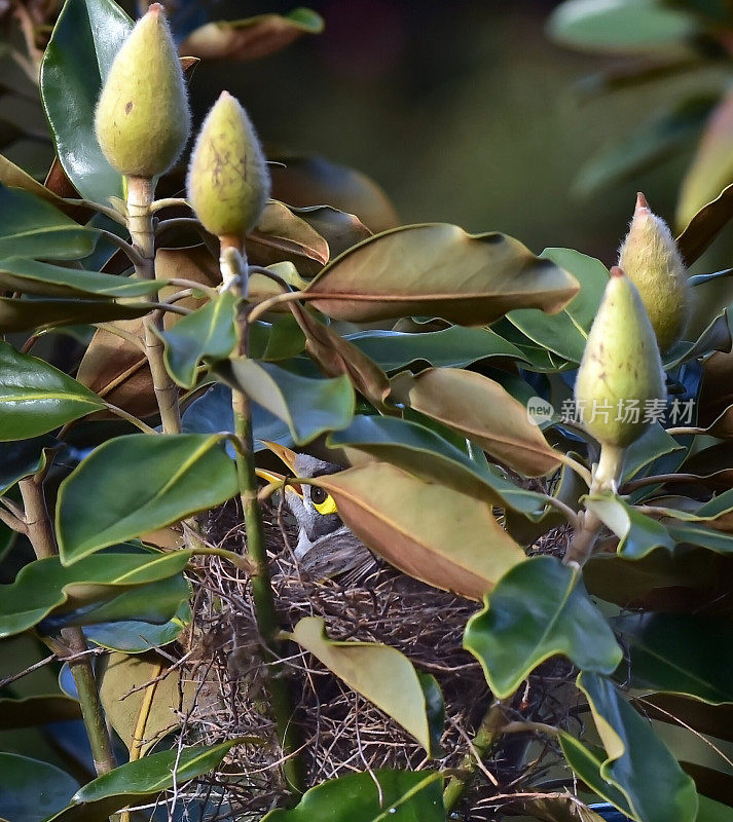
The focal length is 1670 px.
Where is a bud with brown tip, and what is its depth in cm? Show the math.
Pixel: (620, 368)
Edge pixels: (614, 446), (622, 271)
Size in pixels = sqrt((622 - 614)^2 + (446 - 271)^2) = 175 px
True size: about 6.9 cm
Depth = focal length * true size / size in pixels = 1670 * 6.9 / 175 = 65.8 cm
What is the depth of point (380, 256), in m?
0.691
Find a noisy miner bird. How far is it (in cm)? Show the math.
Pixel: (320, 522)
Edge pixels: (276, 443), (351, 583)
Size in pixels = sqrt((351 - 276)^2 + (583 - 443)^2) = 159 px
True size: about 8.5 cm
Depth = focal length * true size / size in pixels = 1670 * 8.5 / 159 = 89.3 cm
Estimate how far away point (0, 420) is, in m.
0.750
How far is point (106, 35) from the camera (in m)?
0.852
